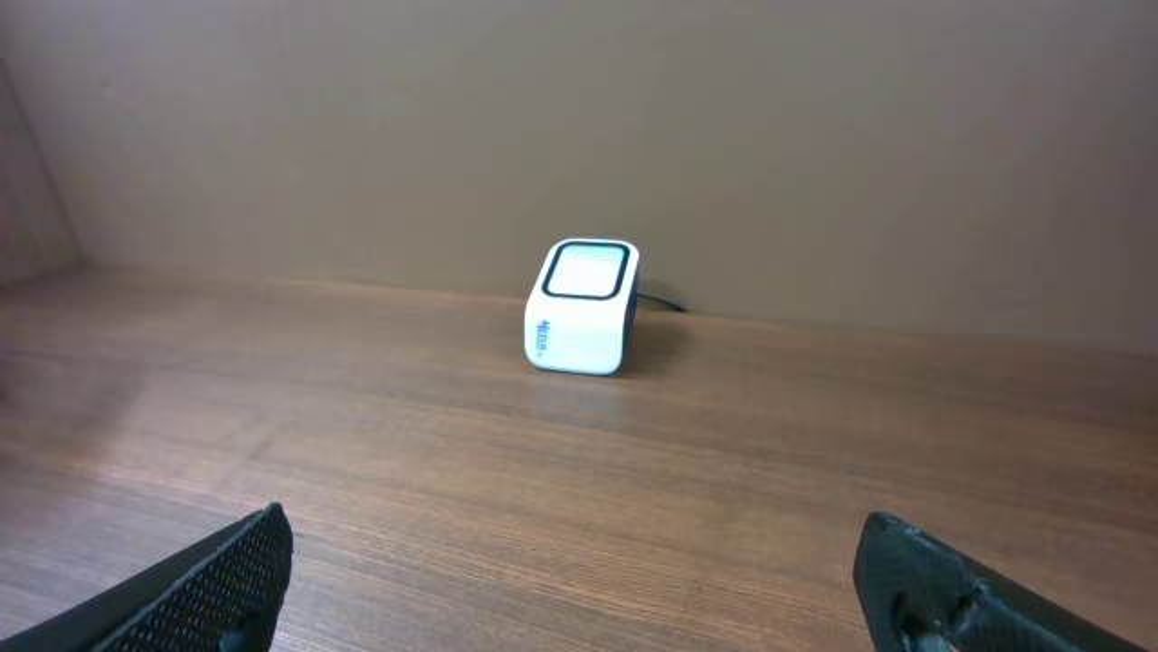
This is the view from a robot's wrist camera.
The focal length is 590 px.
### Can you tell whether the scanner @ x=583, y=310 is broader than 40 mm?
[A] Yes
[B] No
A

